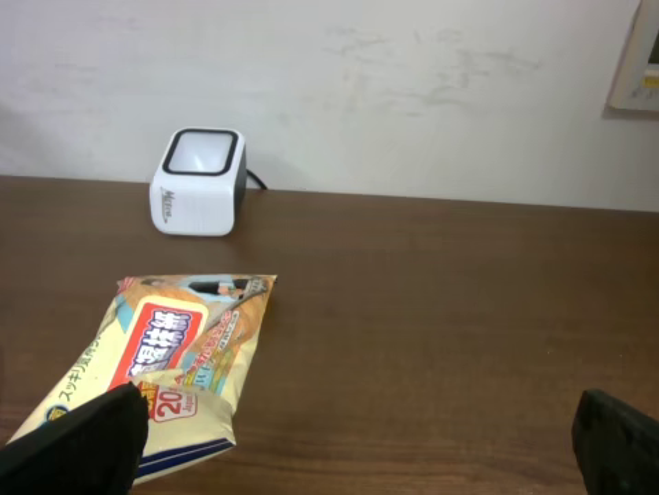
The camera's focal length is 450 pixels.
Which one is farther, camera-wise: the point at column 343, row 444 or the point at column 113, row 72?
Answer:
I'd go with the point at column 113, row 72.
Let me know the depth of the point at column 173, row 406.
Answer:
24.5 centimetres from the camera.
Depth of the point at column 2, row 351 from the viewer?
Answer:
Its depth is about 34.5 centimetres.
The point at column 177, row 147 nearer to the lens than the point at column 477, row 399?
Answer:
No
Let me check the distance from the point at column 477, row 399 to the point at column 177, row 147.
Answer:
42.2 centimetres
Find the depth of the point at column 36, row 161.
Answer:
Its depth is about 63.8 centimetres.
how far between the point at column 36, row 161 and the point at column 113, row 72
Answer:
Looks like 18.1 centimetres.
